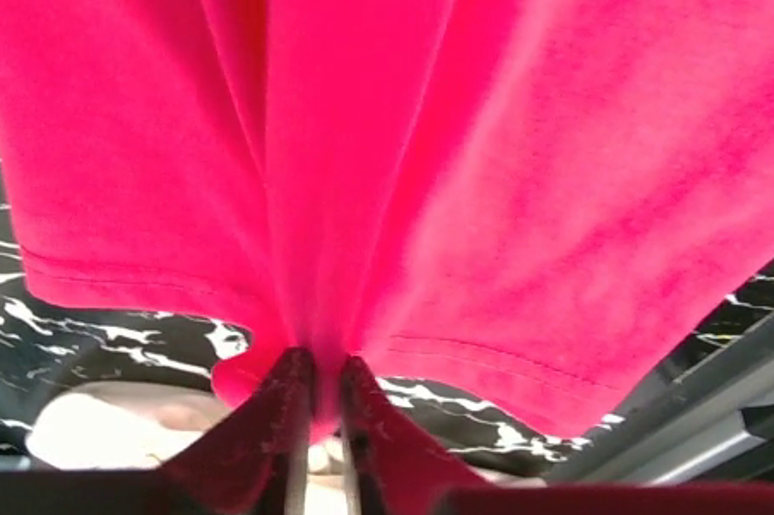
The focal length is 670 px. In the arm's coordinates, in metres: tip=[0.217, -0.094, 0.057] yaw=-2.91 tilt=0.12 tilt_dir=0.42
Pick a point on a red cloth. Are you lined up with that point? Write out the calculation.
Red cloth: at (468, 124)
Spot straight below the gripper: (327, 363)
Error right in the image ≈ 0.025 m
Error up in the image ≈ 0.039 m
Image right, in the arm's axes = (cos(yaw), sin(yaw)) = (cos(-2.91), sin(-2.91)) = (-0.973, -0.230)
Image up, in the arm's axes = (-sin(yaw), cos(yaw)) = (0.230, -0.973)
Move = error right × image right + error up × image up = 0.025 × (-0.973, -0.230) + 0.039 × (0.230, -0.973) = (-0.015, -0.044) m
New position = tip + move = (0.217, -0.094) + (-0.015, -0.044) = (0.202, -0.138) m
Distance to move = √((-0.015)² + (-0.044)²) = 0.046 m
Lined up (within 0.02 m)? 0.046 ≥ 0.02, so no
